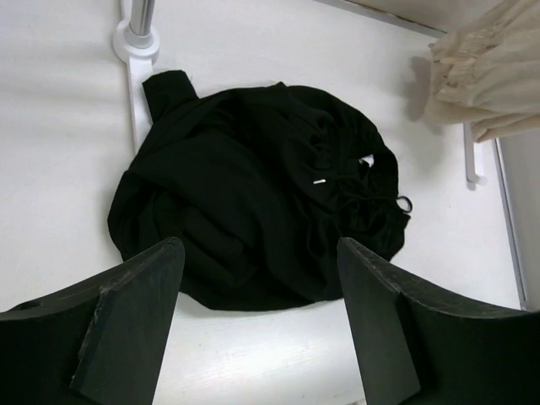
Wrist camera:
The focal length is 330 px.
estimated depth of pixel x=366, y=35 (centimeters): 64.3
additional distance pixel x=99, y=55 beyond pixel x=82, y=361 (centimeters): 35.4
d(pixel x=510, y=23, pixel x=310, y=77) (centimeters): 31.7
est. distance pixel x=82, y=361 to pixel x=99, y=55 (centimeters): 46.2
shallower of pixel x=333, y=162 and pixel x=164, y=288: pixel x=164, y=288
estimated depth of pixel x=310, y=77 (centimeters): 56.7
